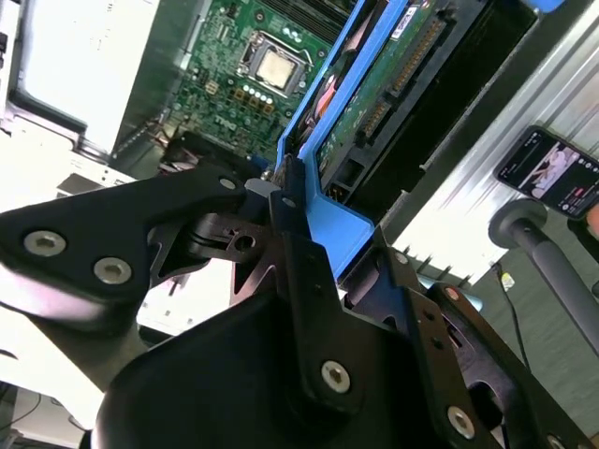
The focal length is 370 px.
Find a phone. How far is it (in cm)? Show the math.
Pixel: (544, 166)
Edges: (538, 200), (569, 143)
Size in the image = √((569 - 538)² + (200 - 143)²) = 65 px
Actual size ≈ 8.2 cm
Distance from the camera = focal length × actual size / size in the image = 370 × 8.2 / 65 = 46.7 cm
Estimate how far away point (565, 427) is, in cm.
8.3
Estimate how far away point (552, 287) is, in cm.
47.7
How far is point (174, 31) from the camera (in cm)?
33.2
